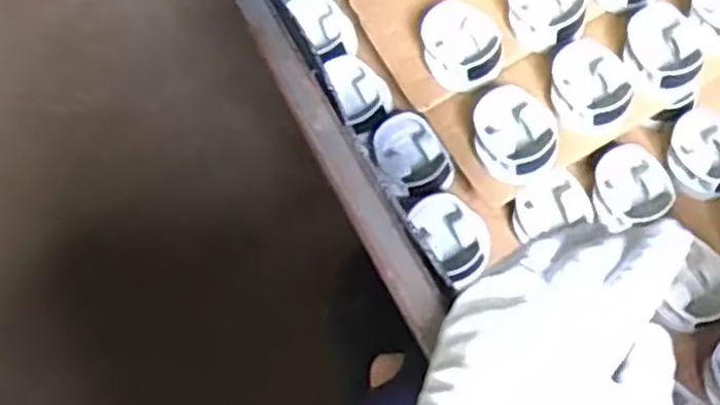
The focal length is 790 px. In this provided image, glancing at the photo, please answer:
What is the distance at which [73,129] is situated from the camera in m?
1.269

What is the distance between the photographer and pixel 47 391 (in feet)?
3.763

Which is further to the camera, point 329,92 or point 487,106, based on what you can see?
point 487,106

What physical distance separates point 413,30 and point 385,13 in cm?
4.1

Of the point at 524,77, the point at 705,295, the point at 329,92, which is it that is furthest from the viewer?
the point at 524,77

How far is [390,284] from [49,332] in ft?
2.877

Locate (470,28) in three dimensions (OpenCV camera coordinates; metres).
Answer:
(0.107, -0.168, 0.748)

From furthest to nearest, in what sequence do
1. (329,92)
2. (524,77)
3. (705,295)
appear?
(524,77) → (705,295) → (329,92)

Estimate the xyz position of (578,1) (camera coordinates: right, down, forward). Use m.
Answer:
(0.210, -0.193, 0.726)

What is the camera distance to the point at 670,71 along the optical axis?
684 millimetres

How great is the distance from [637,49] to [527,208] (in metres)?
0.183

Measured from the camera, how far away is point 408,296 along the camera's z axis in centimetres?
40.6

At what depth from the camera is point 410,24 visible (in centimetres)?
79.0

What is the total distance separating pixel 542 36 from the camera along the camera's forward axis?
0.739 metres

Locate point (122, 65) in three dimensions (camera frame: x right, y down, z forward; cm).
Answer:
(-36.1, -21.9, 131.1)

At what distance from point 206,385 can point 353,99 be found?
54.1 centimetres

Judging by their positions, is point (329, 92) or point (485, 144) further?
point (485, 144)

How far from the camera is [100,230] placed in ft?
4.055

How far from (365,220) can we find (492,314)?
9.7 cm

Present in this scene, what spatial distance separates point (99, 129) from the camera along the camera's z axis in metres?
1.284

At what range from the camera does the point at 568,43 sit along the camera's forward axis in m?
0.718

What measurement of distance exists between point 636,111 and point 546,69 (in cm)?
9.5
